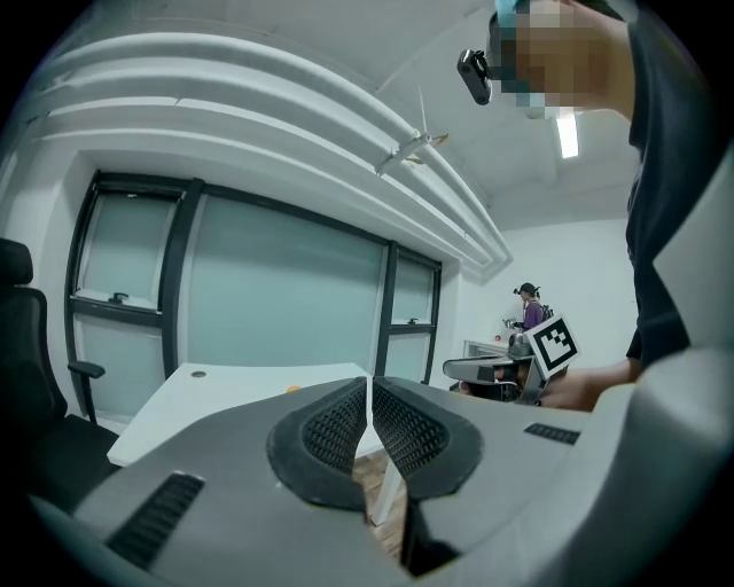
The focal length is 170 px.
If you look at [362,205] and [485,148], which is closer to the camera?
[362,205]

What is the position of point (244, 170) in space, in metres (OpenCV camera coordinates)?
(-0.692, -0.684, 0.721)

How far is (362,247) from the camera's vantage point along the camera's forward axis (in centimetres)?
159.8

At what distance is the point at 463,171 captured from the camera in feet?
6.719

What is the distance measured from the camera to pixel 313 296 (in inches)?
52.30

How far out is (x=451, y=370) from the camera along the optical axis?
0.239 m

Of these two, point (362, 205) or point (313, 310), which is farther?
point (313, 310)

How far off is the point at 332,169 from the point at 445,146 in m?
1.822

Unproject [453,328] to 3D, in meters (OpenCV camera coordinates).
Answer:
(1.049, 0.446, 2.003)

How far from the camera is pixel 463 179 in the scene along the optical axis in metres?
2.041

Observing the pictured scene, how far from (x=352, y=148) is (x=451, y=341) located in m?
2.172

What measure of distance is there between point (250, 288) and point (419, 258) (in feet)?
5.627

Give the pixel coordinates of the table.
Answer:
(217, 397)

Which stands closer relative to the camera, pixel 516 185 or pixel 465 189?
pixel 465 189

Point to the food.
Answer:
(295, 388)

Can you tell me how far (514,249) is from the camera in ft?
7.417

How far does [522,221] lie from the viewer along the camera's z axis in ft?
7.064

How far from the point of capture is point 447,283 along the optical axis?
214.9cm

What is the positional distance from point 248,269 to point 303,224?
1.771 feet
